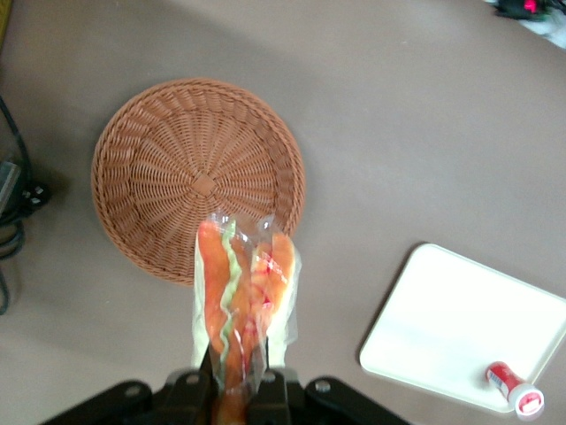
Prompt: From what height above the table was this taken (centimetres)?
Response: Roughly 53.3 cm

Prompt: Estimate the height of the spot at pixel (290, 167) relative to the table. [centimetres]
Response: Roughly 4.5 cm

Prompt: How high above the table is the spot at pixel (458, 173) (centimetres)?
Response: Roughly 0.0 cm

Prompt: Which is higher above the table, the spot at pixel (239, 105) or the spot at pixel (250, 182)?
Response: The spot at pixel (239, 105)

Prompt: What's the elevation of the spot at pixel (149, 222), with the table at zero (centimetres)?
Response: Roughly 1.5 cm

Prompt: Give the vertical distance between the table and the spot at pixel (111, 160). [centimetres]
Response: Roughly 4.0 cm

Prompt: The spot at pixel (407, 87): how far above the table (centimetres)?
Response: Roughly 0.0 cm

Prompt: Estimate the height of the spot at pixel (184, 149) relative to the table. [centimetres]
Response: Roughly 2.1 cm

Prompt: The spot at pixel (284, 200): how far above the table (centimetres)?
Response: Roughly 3.3 cm

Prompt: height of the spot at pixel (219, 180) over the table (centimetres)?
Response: Roughly 2.1 cm

